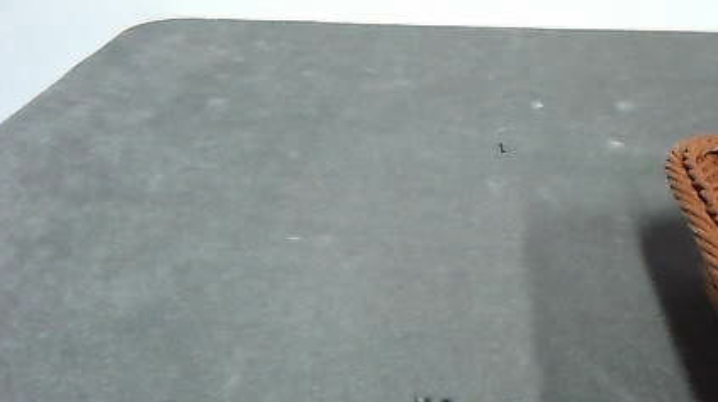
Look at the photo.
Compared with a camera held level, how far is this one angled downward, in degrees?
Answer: 28°.
